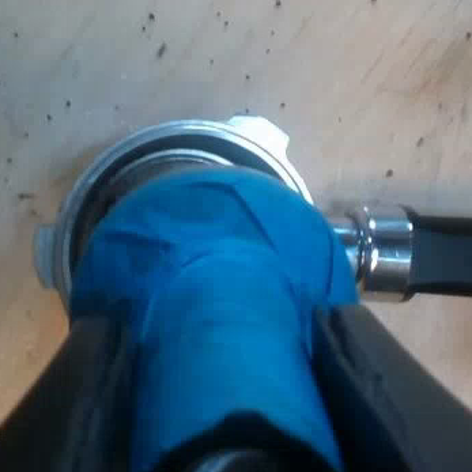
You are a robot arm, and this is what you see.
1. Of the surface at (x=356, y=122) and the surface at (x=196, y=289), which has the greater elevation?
It's the surface at (x=196, y=289).
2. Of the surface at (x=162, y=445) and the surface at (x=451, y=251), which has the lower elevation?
The surface at (x=451, y=251) is lower.
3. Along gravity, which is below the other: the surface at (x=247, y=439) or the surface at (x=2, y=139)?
The surface at (x=2, y=139) is lower.
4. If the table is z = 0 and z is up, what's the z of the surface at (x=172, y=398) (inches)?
It's 4.9 inches up.
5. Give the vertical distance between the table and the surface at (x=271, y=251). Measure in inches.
It's 3.4 inches up.
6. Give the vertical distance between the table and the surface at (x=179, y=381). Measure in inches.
Its height is 4.8 inches.
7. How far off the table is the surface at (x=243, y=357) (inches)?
Its height is 4.8 inches.
